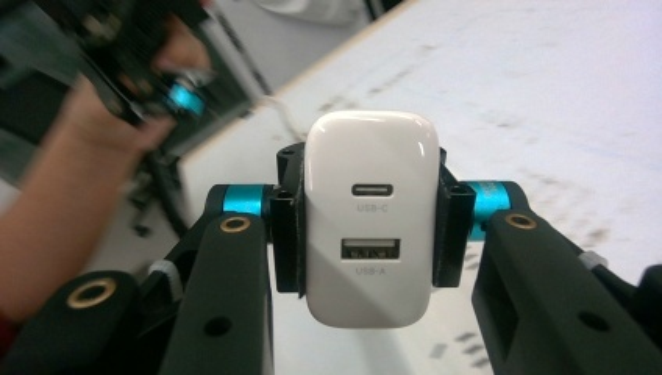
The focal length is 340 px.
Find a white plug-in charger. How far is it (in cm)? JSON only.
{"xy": [370, 160], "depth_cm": 8.8}
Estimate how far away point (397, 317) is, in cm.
9.4
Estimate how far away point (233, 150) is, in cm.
50.5
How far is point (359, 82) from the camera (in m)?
0.475
